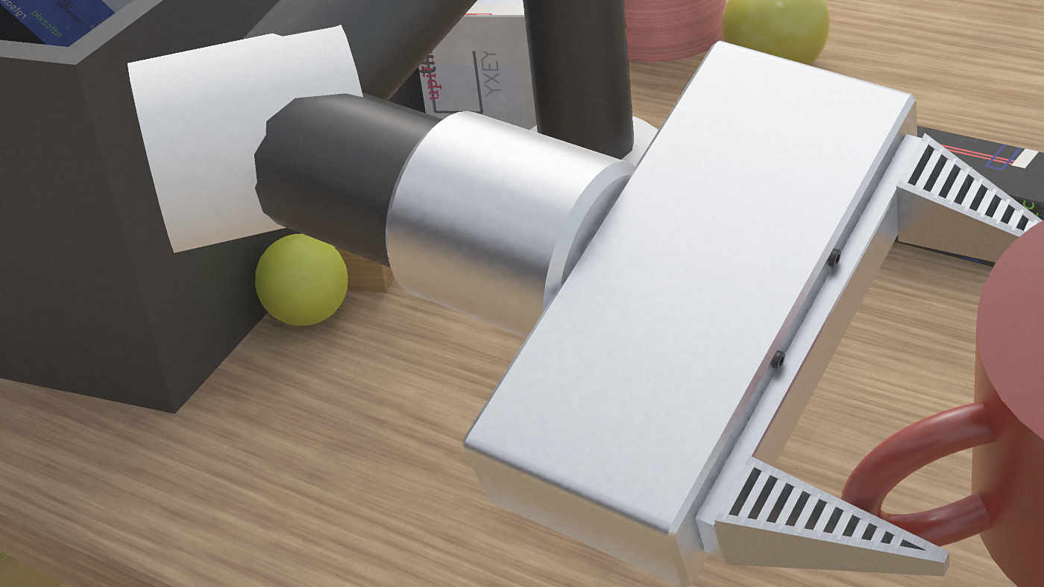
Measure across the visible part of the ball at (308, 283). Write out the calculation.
True size ≈ 4.2 cm
Endpoints: (258, 264), (344, 297)
Size in pixels = √((344 - 258)² + (297 - 264)²) = 92 px
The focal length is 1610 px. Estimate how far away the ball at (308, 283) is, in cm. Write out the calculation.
Depth = focal length · true size / size in pixels = 1610 · 4.2 / 92 = 73.5 cm
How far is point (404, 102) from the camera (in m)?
0.864
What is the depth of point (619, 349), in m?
0.415
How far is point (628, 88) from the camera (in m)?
0.772
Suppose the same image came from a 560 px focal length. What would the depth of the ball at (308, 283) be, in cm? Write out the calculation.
Depth = focal length · true size / size in pixels = 560 · 4.2 / 92 = 25.6 cm
